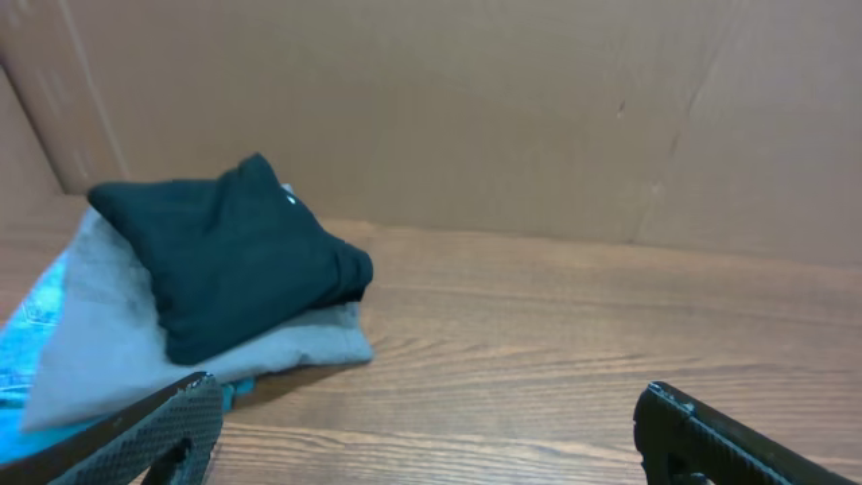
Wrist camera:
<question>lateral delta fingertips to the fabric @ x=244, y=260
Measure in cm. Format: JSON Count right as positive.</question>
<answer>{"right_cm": -16.9}</answer>
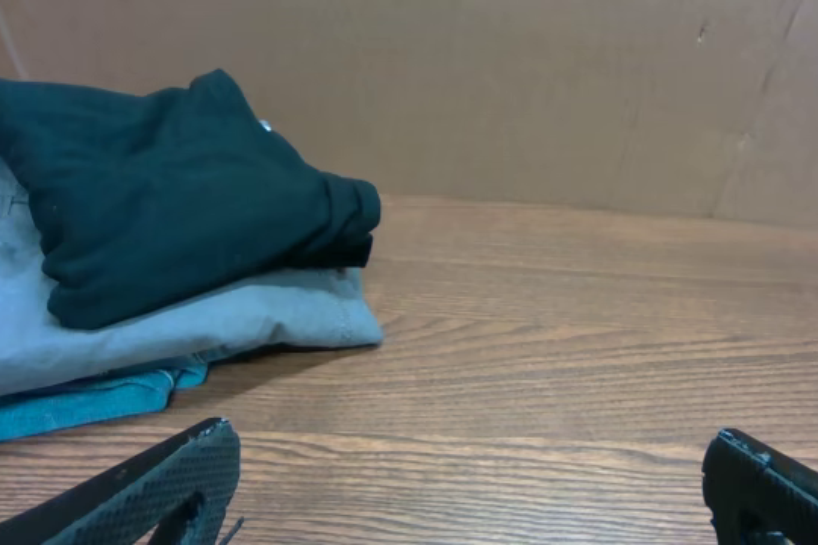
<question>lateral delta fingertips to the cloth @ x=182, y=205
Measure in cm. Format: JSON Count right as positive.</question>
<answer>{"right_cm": -16.8}</answer>
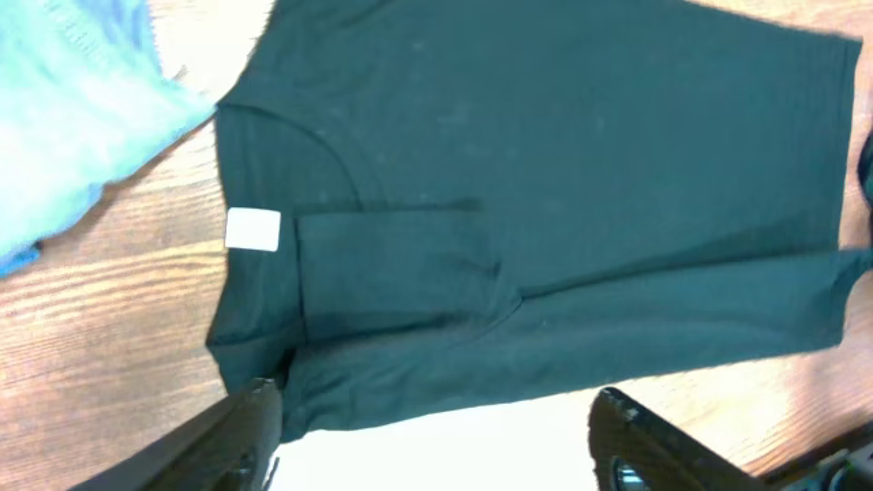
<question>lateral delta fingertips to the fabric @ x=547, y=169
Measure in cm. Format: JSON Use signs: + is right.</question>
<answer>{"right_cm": 9.5}</answer>
